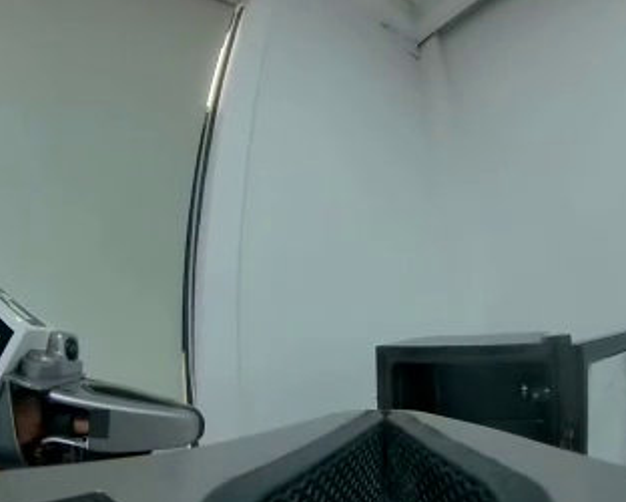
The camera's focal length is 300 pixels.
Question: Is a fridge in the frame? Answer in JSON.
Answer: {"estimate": true}

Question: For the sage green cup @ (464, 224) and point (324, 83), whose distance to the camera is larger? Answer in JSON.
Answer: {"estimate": null}

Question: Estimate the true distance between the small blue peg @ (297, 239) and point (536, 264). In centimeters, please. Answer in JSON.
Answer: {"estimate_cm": null}

